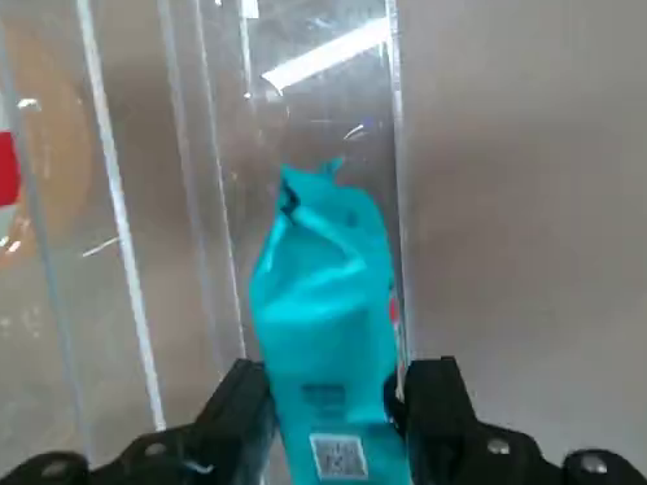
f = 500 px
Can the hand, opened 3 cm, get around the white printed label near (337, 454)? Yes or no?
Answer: yes
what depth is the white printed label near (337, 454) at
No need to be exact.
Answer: about 13 cm
